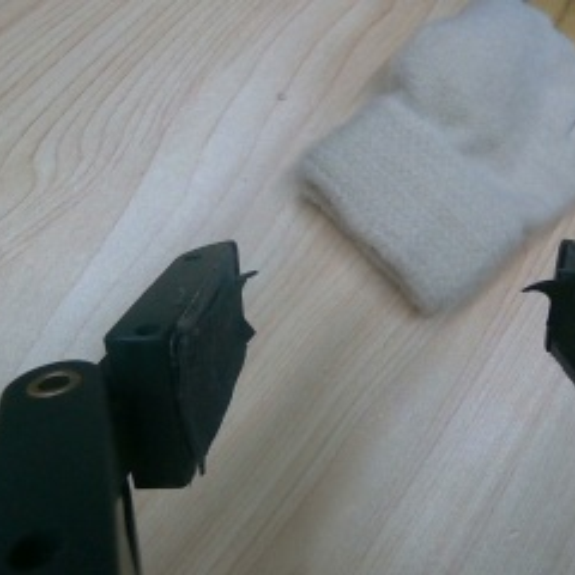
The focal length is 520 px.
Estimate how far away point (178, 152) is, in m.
0.194
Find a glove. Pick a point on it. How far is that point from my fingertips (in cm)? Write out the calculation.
Where the fingertips would meet: pixel (385, 265), depth: about 10.8 cm
Glove: pixel (473, 152), depth: about 20.7 cm
Ahead = object depth - fingertip depth = 20.7 - 10.8 = 9.9 cm
Right of the fingertips: about 4.0 cm
Down from the fingertips: about -4.9 cm
Distance = sqrt(ahead^2 + right^2 + down^2) = sqrt(9.9^2 + 4.0^2 + (-4.9)^2) = 11.7 cm
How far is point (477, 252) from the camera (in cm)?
19.3
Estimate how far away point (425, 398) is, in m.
0.179
